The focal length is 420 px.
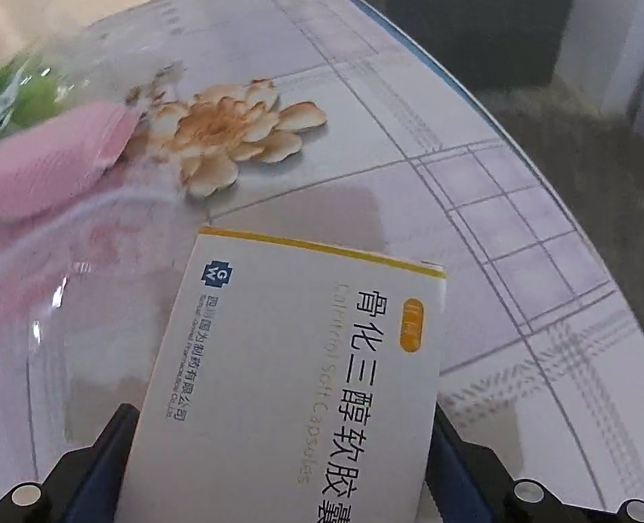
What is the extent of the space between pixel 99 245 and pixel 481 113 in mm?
216

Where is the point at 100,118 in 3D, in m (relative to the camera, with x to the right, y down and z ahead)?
(-0.110, -0.076, 0.187)

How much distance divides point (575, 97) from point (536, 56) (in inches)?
8.59

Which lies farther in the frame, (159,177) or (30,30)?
(30,30)

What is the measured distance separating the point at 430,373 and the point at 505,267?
8.7 cm

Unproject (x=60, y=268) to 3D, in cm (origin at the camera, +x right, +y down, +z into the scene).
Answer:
(-12.3, 0.1, 17.2)

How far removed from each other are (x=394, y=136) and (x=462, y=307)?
0.10 meters

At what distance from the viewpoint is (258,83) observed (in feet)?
0.79

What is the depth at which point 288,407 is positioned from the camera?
94 mm

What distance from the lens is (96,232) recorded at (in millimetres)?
182

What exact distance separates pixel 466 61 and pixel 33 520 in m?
1.10

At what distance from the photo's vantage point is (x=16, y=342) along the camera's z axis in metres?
0.15

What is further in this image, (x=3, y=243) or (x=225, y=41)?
(x=225, y=41)

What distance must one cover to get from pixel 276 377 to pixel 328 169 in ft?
0.41

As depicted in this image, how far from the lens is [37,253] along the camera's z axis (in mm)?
177

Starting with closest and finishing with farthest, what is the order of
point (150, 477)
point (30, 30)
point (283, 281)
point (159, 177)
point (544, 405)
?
point (150, 477)
point (283, 281)
point (544, 405)
point (159, 177)
point (30, 30)

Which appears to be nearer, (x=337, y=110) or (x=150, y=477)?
(x=150, y=477)

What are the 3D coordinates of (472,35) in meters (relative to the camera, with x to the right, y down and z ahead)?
(0.363, -0.540, 0.857)

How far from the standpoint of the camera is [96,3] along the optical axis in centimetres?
73.3

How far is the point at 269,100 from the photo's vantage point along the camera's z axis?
0.23 metres

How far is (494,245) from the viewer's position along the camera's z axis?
0.17 meters

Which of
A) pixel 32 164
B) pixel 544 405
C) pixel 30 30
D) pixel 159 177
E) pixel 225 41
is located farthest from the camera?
pixel 30 30

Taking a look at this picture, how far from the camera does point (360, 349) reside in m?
0.10
